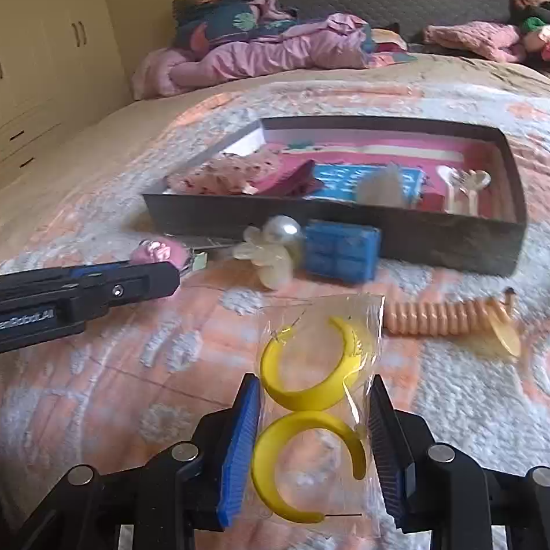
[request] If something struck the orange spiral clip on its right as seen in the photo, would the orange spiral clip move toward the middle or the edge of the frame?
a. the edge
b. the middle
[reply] b. the middle
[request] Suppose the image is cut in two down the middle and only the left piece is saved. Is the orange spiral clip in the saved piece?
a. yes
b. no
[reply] b. no
